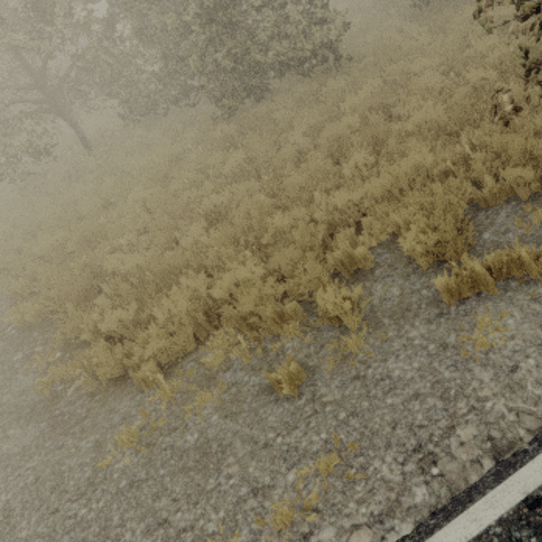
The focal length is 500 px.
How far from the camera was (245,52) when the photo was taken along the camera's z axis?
11588 millimetres

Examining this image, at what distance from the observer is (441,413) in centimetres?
376

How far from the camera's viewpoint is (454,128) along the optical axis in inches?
274

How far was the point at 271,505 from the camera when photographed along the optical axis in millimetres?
3953

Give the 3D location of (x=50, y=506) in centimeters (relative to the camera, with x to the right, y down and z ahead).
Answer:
(-206, 227, 529)

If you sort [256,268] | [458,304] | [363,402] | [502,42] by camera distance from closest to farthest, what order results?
[363,402] < [458,304] < [256,268] < [502,42]

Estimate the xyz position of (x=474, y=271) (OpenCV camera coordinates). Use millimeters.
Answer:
(1924, 5, 4433)

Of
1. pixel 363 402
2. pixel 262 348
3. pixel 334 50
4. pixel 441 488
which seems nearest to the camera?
pixel 441 488

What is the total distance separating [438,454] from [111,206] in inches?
413

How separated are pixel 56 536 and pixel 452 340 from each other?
13.0ft

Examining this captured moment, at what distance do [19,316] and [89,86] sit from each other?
14611 millimetres

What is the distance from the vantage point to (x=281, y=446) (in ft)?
14.3

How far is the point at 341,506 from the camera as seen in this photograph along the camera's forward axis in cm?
362

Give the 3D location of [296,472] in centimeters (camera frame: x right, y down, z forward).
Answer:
(23, 160, 400)

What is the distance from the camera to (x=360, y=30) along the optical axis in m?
16.0

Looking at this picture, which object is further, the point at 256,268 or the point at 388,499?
the point at 256,268

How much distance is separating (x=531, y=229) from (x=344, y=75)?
829 centimetres

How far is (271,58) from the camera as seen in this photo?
11.6 meters

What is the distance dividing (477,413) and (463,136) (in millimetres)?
4033

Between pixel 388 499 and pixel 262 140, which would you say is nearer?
pixel 388 499

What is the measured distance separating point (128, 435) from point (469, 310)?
3.61 meters

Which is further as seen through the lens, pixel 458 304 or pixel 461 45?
pixel 461 45

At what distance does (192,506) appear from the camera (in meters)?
4.36
